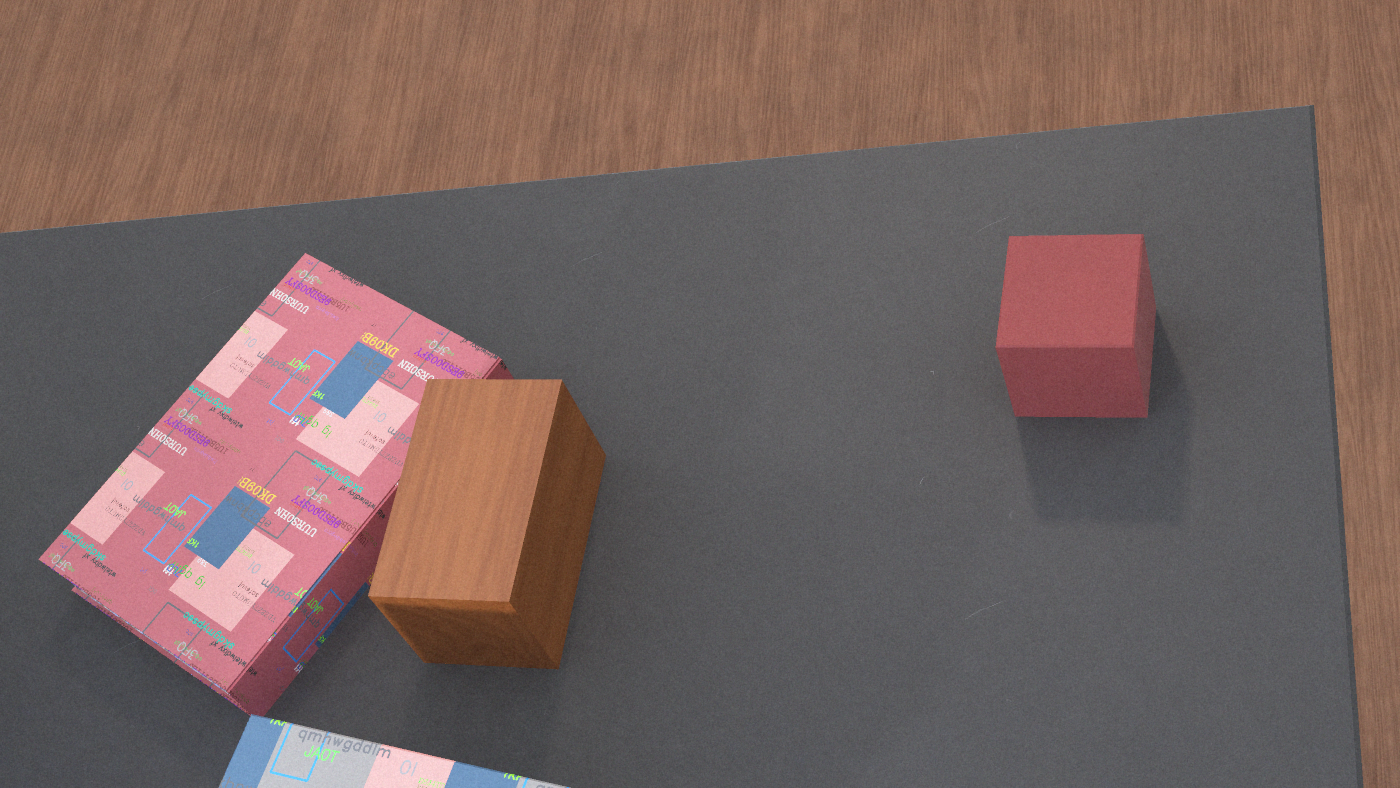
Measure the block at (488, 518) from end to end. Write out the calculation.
Actual size: about 11.4 cm
Edge pixels: (456, 663), (519, 379)
Apparent size = sqrt((519 - 456)^2 + (663 - 379)^2) = 291 px
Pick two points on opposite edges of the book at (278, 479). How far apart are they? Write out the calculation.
Actual size: about 17.6 cm
Edge pixels: (147, 642), (415, 312)
Apparent size = sqrt((415 - 147)^2 + (642 - 312)^2) = 425 px
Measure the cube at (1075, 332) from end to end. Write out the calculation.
Actual size: about 7.0 cm
Edge pixels: (1075, 416), (1076, 235)
Apparent size = sqrt((1076 - 1075)^2 + (416 - 235)^2) = 181 px
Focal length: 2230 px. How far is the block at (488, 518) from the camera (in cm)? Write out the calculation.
Depth = focal length * actual size / apparent size = 2230 * 11.4 / 291 = 87.4 cm
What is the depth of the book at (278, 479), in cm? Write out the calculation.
Depth = focal length * actual size / apparent size = 2230 * 17.6 / 425 = 92.3 cm
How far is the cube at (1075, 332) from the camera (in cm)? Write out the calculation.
Depth = focal length * actual size / apparent size = 2230 * 7.0 / 181 = 86.2 cm
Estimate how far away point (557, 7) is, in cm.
216.1
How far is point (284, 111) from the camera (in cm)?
218.4
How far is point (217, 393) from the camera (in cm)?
95.5
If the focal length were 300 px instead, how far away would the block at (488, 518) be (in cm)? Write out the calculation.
Depth = focal length * actual size / apparent size = 300 * 11.4 / 291 = 11.8 cm
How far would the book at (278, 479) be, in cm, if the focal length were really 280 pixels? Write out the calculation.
Depth = focal length * actual size / apparent size = 280 * 17.6 / 425 = 11.6 cm
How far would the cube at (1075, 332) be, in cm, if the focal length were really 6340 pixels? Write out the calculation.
Depth = focal length * actual size / apparent size = 6340 * 7.0 / 181 = 245.2 cm
